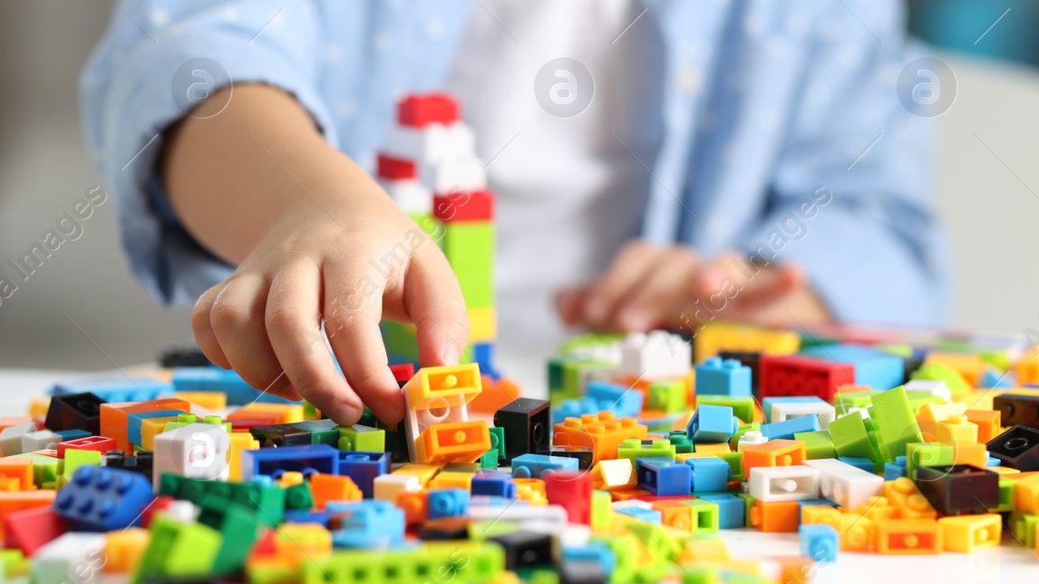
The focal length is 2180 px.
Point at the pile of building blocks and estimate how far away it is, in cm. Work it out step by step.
Pixel: (441, 213)
Opposite edges: (424, 97), (489, 375)
Apparent size = sqrt((489 - 424)**2 + (375 - 97)**2) = 285 px
Real size ~ 7.6 cm
Distance from the camera = focal length * real size / apparent size = 2180 * 7.6 / 285 = 58.1 cm
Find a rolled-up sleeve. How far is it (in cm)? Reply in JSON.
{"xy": [855, 126], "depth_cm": 89.8}
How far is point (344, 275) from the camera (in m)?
0.483
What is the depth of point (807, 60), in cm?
91.5
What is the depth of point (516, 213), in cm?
88.3
